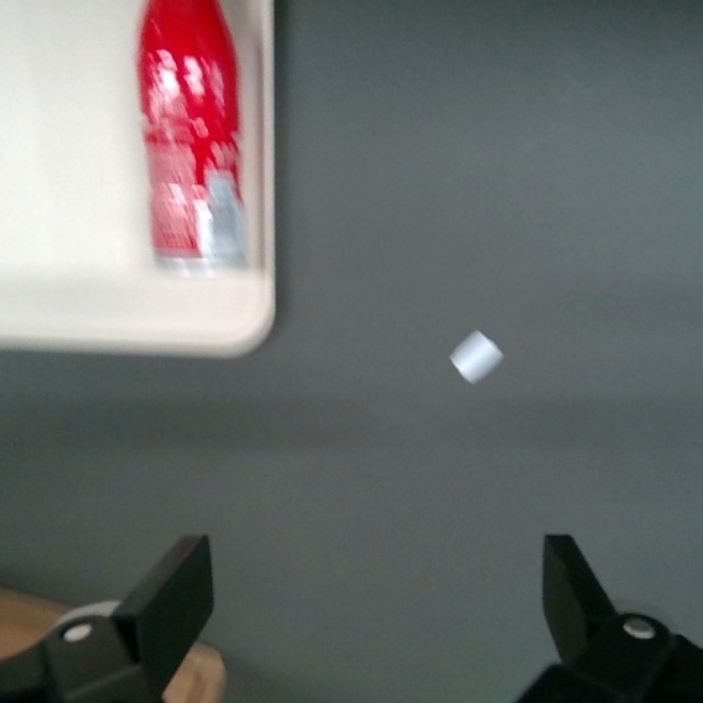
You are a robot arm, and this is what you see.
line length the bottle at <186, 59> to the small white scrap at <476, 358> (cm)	24
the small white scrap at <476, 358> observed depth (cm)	39
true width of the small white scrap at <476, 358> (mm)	31
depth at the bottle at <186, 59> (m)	0.28
